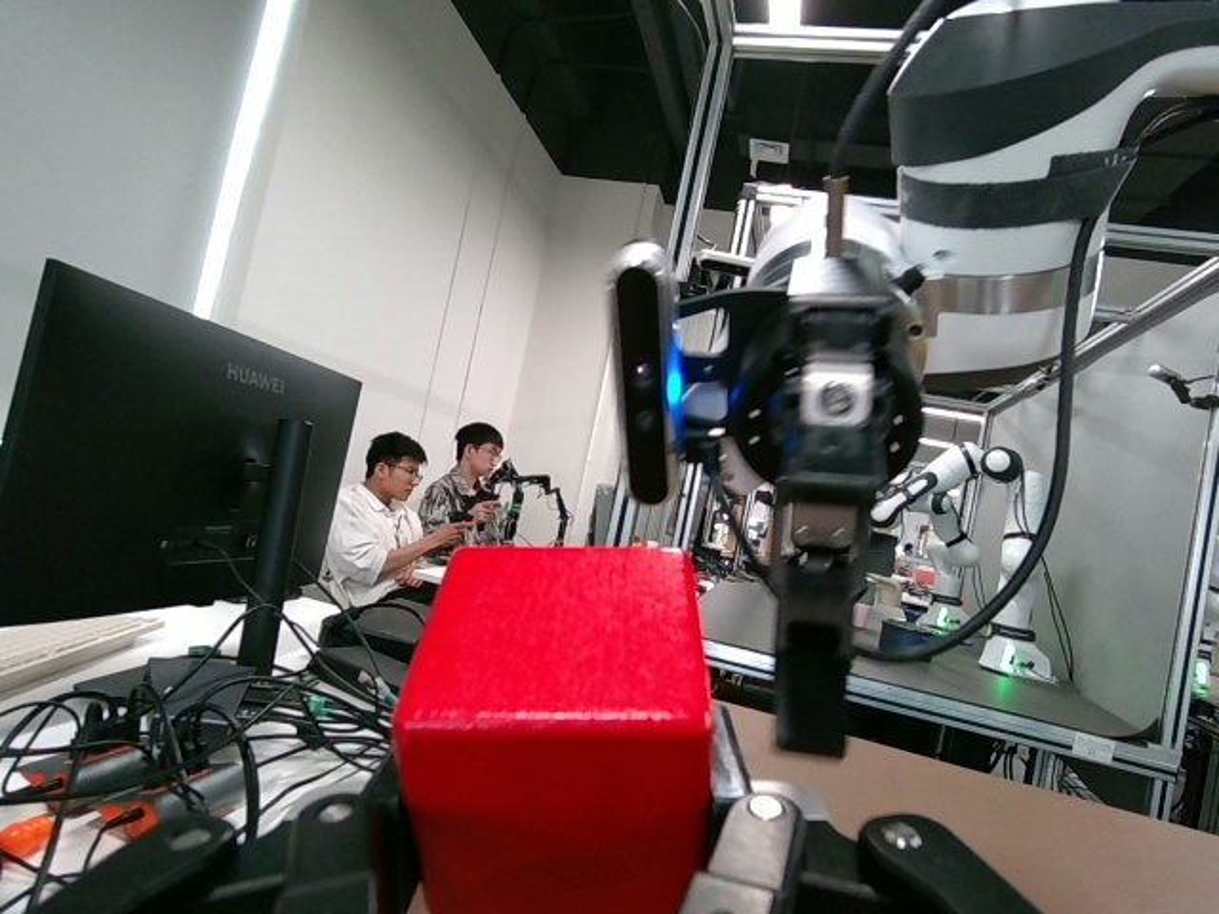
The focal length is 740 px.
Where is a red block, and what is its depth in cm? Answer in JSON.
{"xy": [553, 718], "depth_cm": 11.0}
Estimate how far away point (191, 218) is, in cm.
254.2
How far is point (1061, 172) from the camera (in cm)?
26.1
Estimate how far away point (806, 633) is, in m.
0.246
